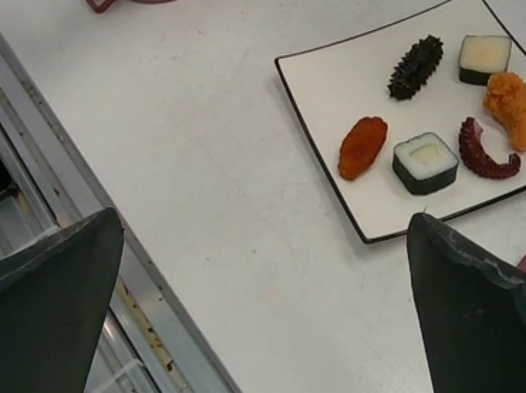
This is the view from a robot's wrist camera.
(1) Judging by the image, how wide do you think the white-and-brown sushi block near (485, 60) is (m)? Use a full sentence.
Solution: For the white-and-brown sushi block near (485, 60), the width is 0.042 metres.
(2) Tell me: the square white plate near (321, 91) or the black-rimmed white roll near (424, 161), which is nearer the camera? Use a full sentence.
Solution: Between the square white plate near (321, 91) and the black-rimmed white roll near (424, 161), the one more in the foreground is the black-rimmed white roll.
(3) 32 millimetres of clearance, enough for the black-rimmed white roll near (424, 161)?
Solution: no
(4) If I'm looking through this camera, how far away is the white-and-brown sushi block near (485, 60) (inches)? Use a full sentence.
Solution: The white-and-brown sushi block near (485, 60) appears at a camera distance of 19.2 inches.
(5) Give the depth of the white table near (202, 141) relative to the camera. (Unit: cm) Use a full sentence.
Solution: The estimated depth of the white table near (202, 141) from the camera is 52.0 centimetres.
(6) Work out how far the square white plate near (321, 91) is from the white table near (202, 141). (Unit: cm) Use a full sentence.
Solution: The direct distance between the square white plate near (321, 91) and the white table near (202, 141) works out to 12.0 centimetres.
